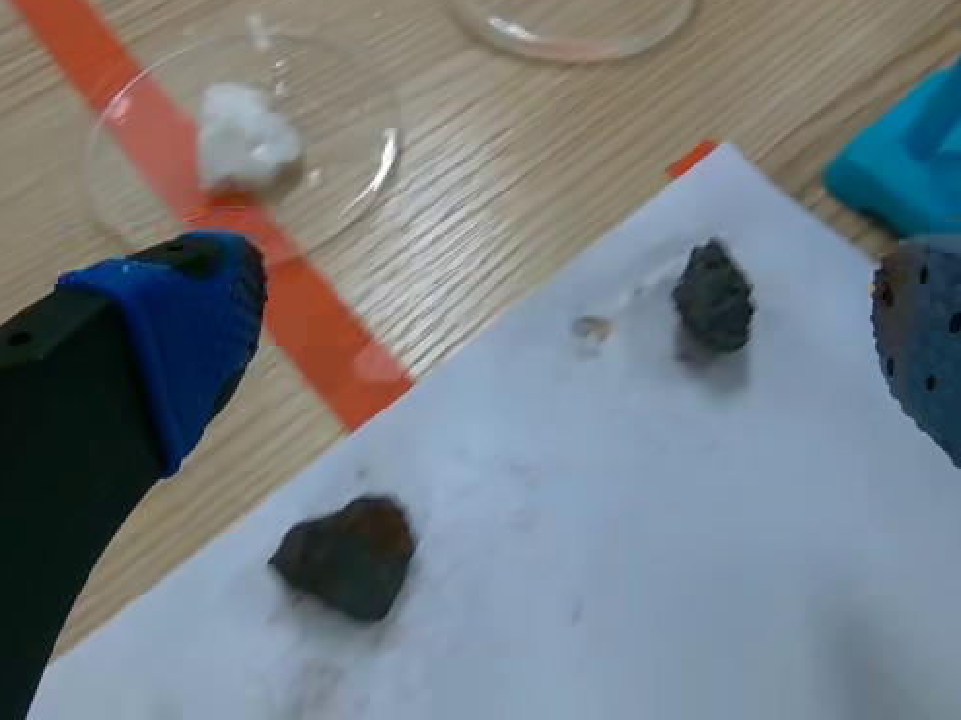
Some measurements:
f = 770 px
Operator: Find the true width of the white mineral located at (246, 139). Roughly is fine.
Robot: The white mineral located at (246, 139): about 3 cm.
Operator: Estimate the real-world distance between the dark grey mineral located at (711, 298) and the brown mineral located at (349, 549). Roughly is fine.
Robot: approx 10 cm
